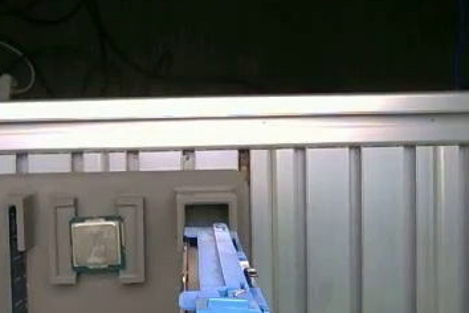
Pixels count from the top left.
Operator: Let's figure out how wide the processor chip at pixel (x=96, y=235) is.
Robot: roughly 3.4 centimeters
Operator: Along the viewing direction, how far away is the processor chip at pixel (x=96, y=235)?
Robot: roughly 35.4 centimeters
